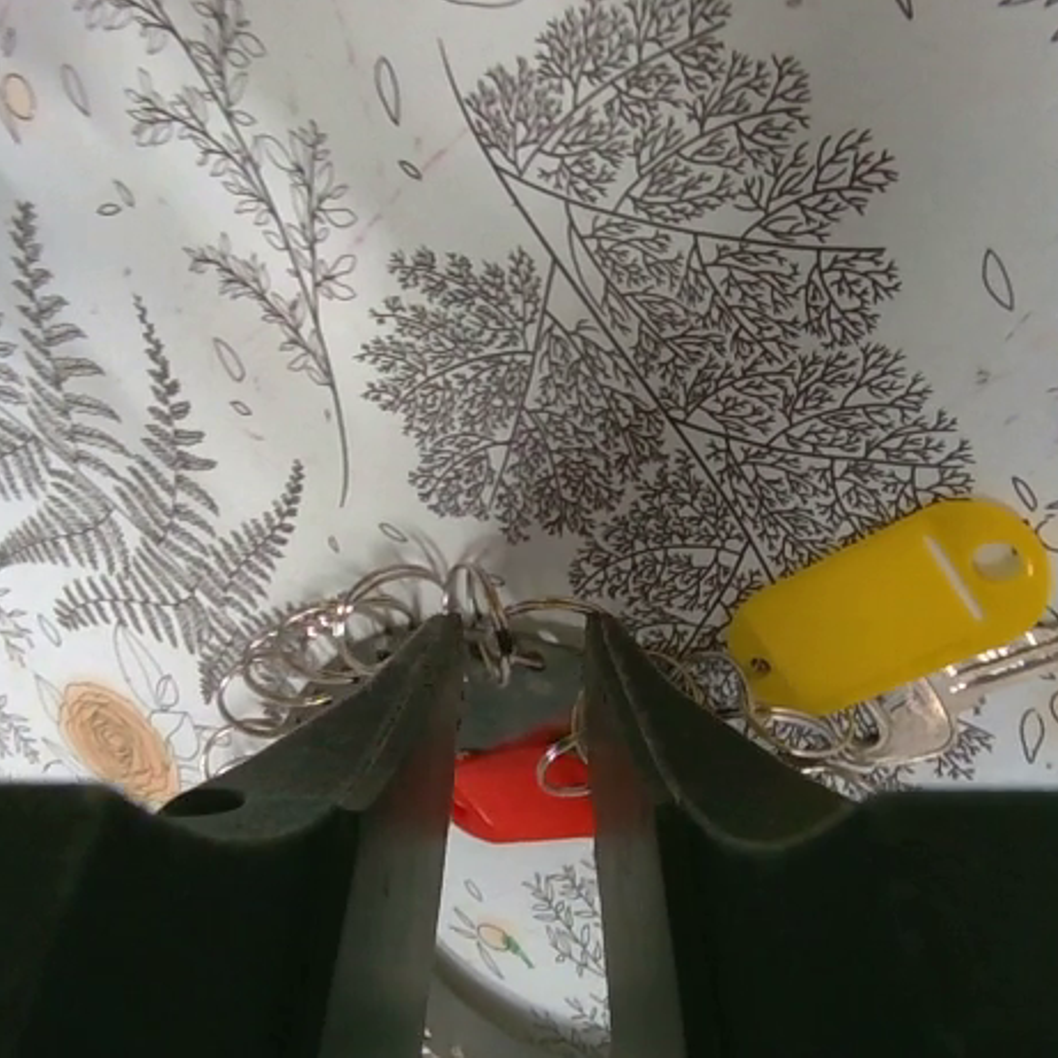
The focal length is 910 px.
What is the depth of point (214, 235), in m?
0.155
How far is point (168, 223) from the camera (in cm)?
15.8
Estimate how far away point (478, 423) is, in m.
0.150
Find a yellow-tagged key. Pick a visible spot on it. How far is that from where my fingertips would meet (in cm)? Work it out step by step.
Where the fingertips would meet: pixel (520, 633), depth: about 14.9 cm
Yellow-tagged key: pixel (944, 586), depth: about 12.6 cm
Ahead = object depth - fingertip depth = 12.6 - 14.9 = -2.3 cm
Right of the fingertips: about 6.0 cm
Down from the fingertips: about -0.9 cm
Distance = sqrt(ahead^2 + right^2 + down^2) = sqrt((-2.3)^2 + 6.0^2 + (-0.9)^2) = 6.5 cm
